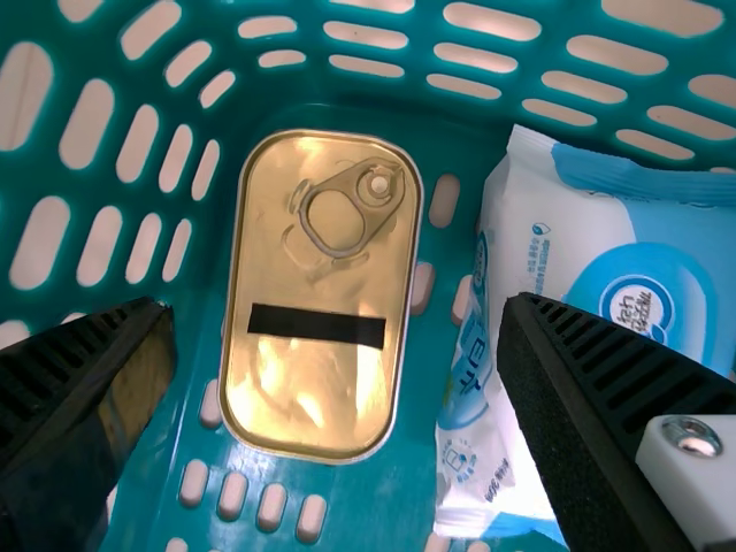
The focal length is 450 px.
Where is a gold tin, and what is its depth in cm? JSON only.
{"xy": [316, 397], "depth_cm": 14.1}
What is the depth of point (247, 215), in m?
0.139
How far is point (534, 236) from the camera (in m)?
0.136
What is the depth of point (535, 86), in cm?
14.2
